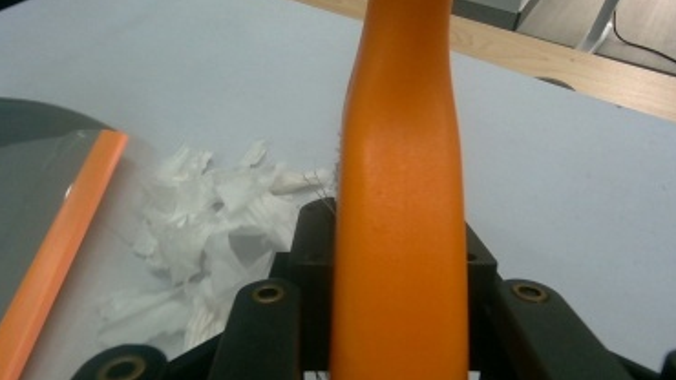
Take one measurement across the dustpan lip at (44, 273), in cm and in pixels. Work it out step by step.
Real span ≈ 1.8 cm
Endpoints: (31, 267), (62, 282)
Span in pixels = √((62 − 31)² + (282 − 267)²) = 34 px
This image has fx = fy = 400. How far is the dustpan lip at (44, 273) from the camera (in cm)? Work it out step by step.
Depth = focal length × real span / span in pixels = 400 × 1.8 / 34 = 21.2 cm
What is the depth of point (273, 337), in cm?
6.2
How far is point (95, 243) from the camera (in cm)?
24.3
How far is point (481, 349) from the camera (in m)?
0.078
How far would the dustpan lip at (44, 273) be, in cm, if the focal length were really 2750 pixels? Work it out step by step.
Depth = focal length × real span / span in pixels = 2750 × 1.8 / 34 = 145.6 cm
